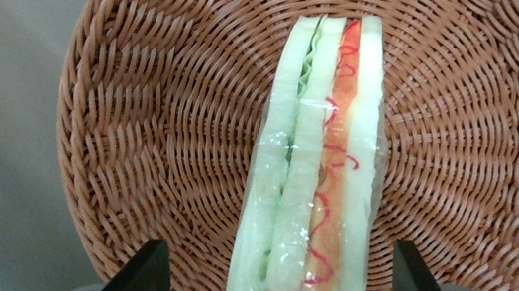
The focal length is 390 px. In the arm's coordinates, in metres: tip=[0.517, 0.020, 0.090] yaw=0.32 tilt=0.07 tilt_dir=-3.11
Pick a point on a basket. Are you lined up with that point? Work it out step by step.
Basket: at (123, 98)
Going straight down, the gripper lands at: (284, 245)
Gap right in the picture ≈ -0.101 m
Gap up in the picture ≈ 0.059 m
Picture right, in the arm's axes = (cos(yaw), sin(yaw)) = (cos(0.32), sin(0.32)) = (0.949, 0.315)
Picture up, in the arm's axes = (-sin(yaw), cos(yaw)) = (-0.315, 0.949)
Move = gap right × picture right + gap up × picture up = -0.101 × (0.949, 0.315) + 0.059 × (-0.315, 0.949) = (-0.114, 0.024) m
Goal = tip + move = (0.517, 0.020) + (-0.114, 0.024) = (0.403, 0.044) m
Length of the move = √((-0.114)² + 0.024²) = 0.116 m
Lined up (within 0.02 m)? 0.116 ≥ 0.02, so no
